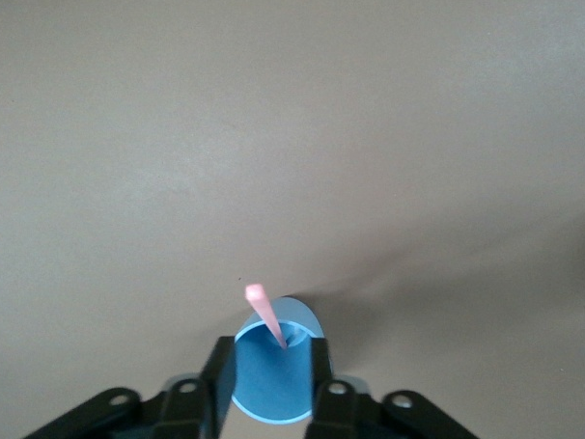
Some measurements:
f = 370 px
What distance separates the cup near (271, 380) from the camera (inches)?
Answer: Depth: 12.2 in.
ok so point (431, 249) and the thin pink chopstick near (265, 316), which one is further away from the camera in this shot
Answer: Point (431, 249) is more distant.
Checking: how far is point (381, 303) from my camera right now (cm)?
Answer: Estimated at 36.1 cm.
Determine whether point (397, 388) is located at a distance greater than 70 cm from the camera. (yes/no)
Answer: No
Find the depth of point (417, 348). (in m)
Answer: Approximately 0.362 m.
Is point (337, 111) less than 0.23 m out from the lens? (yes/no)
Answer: No
